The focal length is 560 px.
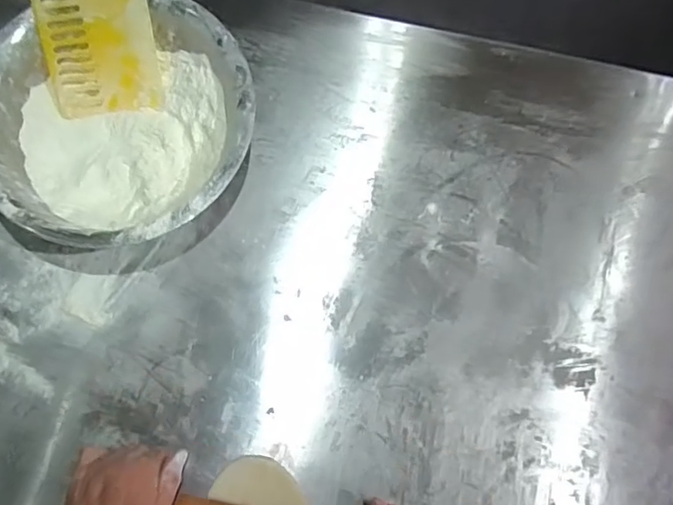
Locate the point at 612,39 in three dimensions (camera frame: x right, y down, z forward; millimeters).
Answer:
(779, -611, 1829)

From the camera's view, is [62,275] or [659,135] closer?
[62,275]

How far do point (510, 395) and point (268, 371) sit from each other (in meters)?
0.245

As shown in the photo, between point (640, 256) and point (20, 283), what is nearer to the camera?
point (20, 283)

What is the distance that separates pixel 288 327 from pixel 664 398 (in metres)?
0.385

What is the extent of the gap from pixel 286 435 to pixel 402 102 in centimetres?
39.5

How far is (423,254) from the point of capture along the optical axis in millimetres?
625

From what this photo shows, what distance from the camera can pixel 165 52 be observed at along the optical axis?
61.8 cm

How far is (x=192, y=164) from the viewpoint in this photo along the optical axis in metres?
0.602

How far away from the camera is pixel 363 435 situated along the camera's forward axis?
0.562 meters

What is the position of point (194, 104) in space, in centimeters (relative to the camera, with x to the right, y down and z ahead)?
(-15.8, -16.0, 60.7)

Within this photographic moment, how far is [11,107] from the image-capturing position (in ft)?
1.845

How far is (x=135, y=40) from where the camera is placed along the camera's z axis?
59.2cm

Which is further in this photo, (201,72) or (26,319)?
(201,72)

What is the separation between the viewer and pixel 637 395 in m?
0.613

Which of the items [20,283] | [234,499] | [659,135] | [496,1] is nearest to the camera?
[234,499]

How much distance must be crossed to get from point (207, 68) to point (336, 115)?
0.154 meters

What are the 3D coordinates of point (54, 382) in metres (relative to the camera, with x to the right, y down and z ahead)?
(-0.290, 0.134, 0.532)

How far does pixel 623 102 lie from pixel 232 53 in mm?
450

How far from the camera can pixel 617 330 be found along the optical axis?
0.628 meters

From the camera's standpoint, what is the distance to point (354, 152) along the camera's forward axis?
2.123 feet

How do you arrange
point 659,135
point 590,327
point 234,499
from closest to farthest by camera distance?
point 234,499, point 590,327, point 659,135

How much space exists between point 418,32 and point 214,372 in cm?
46.7
